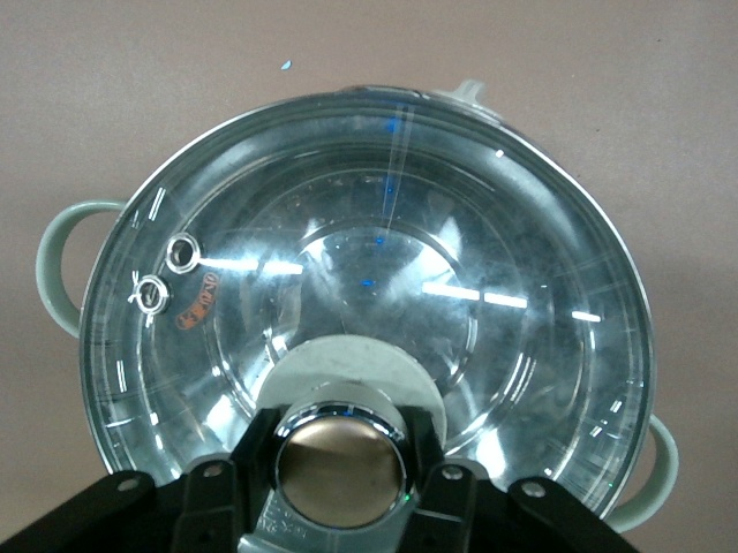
- If the loop handle stays put and the chrome lid knob is nudged so they touch, which way is the chrome lid knob nudged, right or left, as the camera sees it? Answer in JSON.
- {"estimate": "left"}
- If you read the photo like a line of Hebrew text, does the loop handle come before or after the middle? Answer in JSON.
- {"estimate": "after"}
- A list sorted from nearest to farthest from the camera puts the loop handle before the chrome lid knob. Is that order correct or wrong? Answer in JSON.
- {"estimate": "wrong"}
- Using a camera frame where z increases straight out from the lens, is the z value of the loop handle smaller than that of the chrome lid knob? Answer in JSON.
- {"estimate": "no"}
